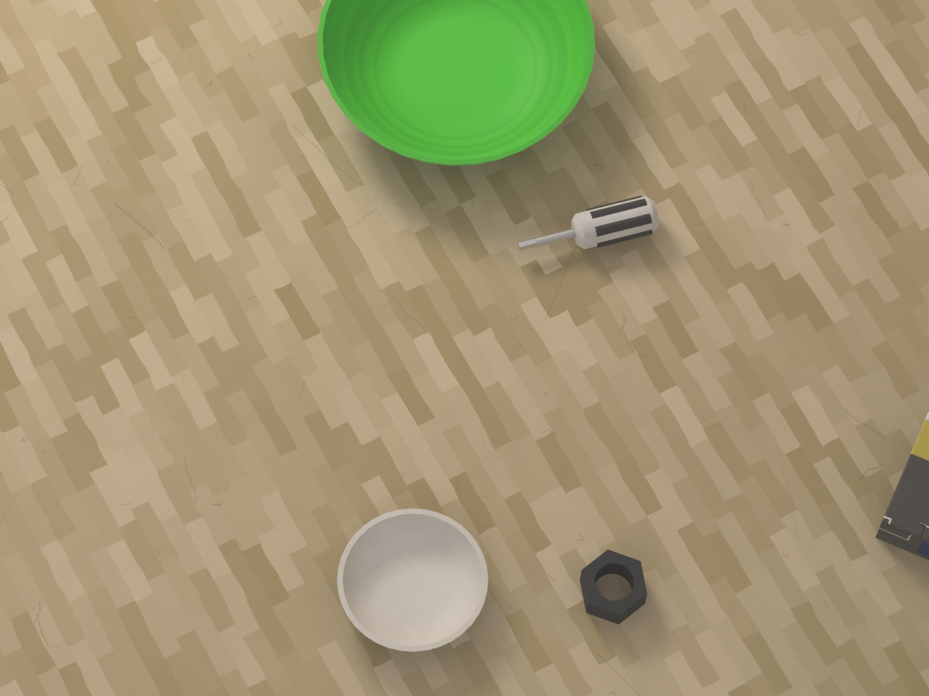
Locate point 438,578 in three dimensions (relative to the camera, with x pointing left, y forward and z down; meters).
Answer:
(0.014, 1.636, 0.123)

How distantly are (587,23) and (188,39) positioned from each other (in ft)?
0.759

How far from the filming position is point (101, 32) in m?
1.768

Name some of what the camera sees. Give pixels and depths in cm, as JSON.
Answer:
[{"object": "screwdriver", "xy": [605, 225], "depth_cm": 170.1}]

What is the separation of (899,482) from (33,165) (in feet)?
1.691

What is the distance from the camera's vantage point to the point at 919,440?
164.6cm

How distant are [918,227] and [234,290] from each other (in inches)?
15.18

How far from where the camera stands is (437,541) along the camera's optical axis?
5.384 feet

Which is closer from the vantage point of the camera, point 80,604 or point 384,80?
point 80,604

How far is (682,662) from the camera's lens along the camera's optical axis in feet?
5.328

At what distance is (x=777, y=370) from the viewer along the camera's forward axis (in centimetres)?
169.1

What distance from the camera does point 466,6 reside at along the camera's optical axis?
5.818 feet

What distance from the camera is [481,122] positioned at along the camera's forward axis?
5.721 ft

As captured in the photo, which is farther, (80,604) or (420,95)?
(420,95)

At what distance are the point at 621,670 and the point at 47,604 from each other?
0.307m

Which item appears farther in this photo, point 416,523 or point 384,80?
point 384,80

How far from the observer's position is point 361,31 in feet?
5.759

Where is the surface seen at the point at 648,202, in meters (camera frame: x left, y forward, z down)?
(-0.102, 1.707, -0.081)
